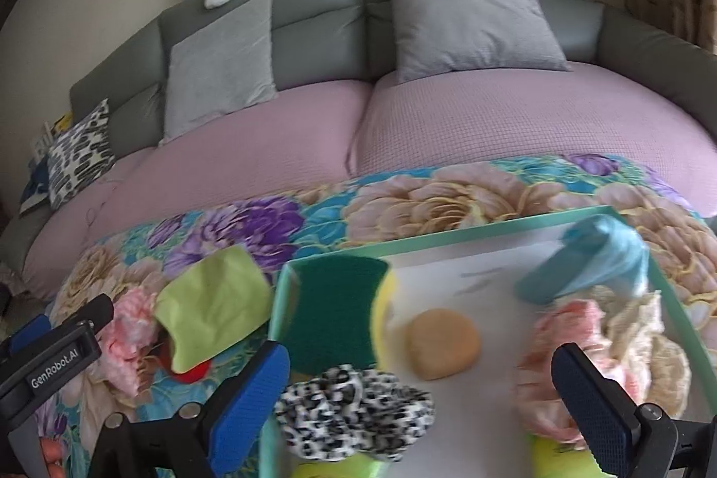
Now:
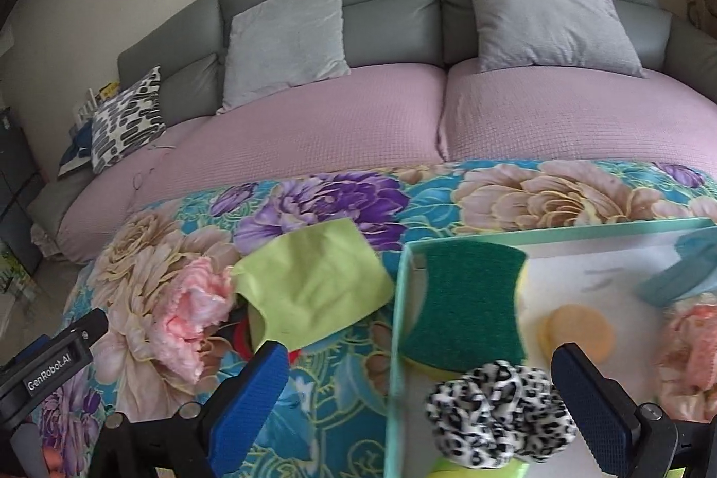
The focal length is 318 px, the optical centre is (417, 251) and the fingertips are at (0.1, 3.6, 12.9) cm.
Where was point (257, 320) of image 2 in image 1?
[171, 339]
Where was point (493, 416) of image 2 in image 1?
[340, 415]
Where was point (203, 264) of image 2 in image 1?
[136, 293]
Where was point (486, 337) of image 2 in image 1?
[341, 343]
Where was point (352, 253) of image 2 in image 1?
[245, 275]
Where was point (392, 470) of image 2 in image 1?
[267, 463]
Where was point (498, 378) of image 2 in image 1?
[338, 381]
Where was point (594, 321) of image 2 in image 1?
[456, 323]
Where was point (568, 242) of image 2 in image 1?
[439, 247]
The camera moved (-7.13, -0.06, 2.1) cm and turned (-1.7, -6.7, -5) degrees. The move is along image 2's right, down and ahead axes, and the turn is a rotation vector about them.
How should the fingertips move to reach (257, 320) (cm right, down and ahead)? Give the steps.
Same point in image 1: (171, 339)
Lens distortion: too large to triangulate
Depth ≈ 20.6 cm
Right of the camera ≈ -11.6 cm
Down from the camera ≈ 5.0 cm
Offset = (right, down, depth) − fingertips = (-11.6, 5.0, 20.6) − (0.1, 3.6, 12.9) = (-11.7, 1.4, 7.7) cm
Would closing now pinch that exact spot? no
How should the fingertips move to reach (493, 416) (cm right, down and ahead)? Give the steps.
Same point in image 1: (340, 415)
Lens distortion: too large to triangulate
Depth ≈ 14.4 cm
Right of the camera ≈ 3.9 cm
Down from the camera ≈ 8.5 cm
Offset = (right, down, depth) − fingertips = (3.9, 8.5, 14.4) − (0.1, 3.6, 12.9) = (3.8, 4.9, 1.5) cm
Would closing now pinch that exact spot? no
